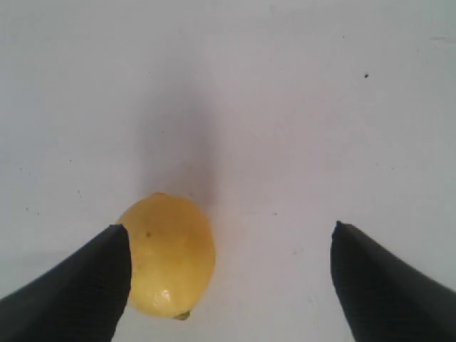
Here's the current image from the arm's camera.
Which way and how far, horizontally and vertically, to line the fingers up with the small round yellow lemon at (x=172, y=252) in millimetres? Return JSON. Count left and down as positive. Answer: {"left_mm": 27, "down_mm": 28}
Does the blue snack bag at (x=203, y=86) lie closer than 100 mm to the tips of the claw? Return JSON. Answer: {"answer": null}
